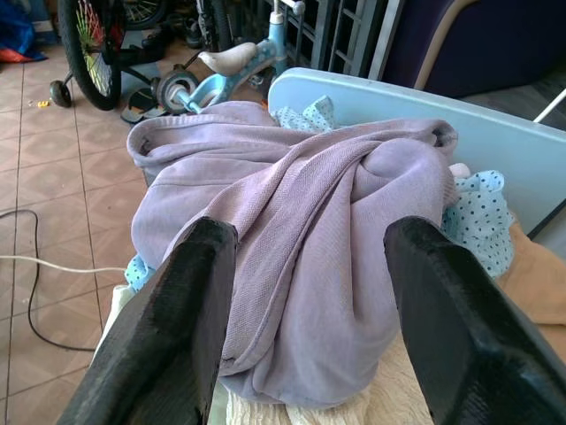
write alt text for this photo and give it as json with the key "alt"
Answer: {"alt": "a robot gripper above a heap of laundry, with bikes and a tiled floor behind"}
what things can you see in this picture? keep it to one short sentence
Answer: there's a pile of clothes and fabric, two black gripper fingers, a small blue bike, a bigger wheel, a cable and a tiled floor.
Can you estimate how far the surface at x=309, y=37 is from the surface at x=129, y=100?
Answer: roughly 702 millimetres
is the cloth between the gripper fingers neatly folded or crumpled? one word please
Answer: crumpled
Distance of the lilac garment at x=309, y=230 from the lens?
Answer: roughly 189 millimetres
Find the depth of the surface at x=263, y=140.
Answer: roughly 290 millimetres
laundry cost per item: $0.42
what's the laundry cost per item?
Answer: $0.42 per item
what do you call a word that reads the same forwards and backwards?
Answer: it's called a palindrome, like "level".
